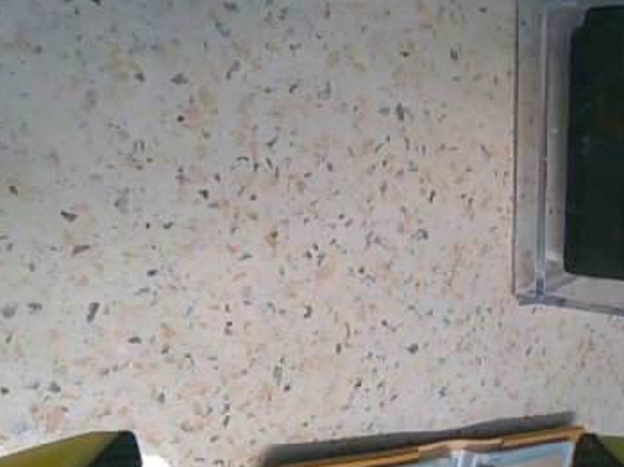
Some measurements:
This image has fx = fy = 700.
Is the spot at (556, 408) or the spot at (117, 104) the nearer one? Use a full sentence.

Of the spot at (556, 408) and the spot at (117, 104), the camera is closer to the spot at (117, 104).

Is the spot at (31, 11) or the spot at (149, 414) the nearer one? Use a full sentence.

Of the spot at (31, 11) and the spot at (149, 414), the camera is closer to the spot at (31, 11).

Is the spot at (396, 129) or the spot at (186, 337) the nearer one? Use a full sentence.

Of the spot at (396, 129) and the spot at (186, 337), the camera is closer to the spot at (186, 337).

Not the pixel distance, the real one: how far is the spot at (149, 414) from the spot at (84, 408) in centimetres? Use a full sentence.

The estimated distance from the spot at (84, 408) to the spot at (149, 414) is 1.6 centimeters.

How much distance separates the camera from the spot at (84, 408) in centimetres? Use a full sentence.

The distance from the camera to the spot at (84, 408) is 15.7 centimeters.

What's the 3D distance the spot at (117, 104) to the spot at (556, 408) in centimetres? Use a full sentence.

The spot at (117, 104) and the spot at (556, 408) sit about 21.5 centimeters from each other.

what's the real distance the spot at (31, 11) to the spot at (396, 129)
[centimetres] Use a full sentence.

The distance from the spot at (31, 11) to the spot at (396, 129) is 9.9 centimeters.

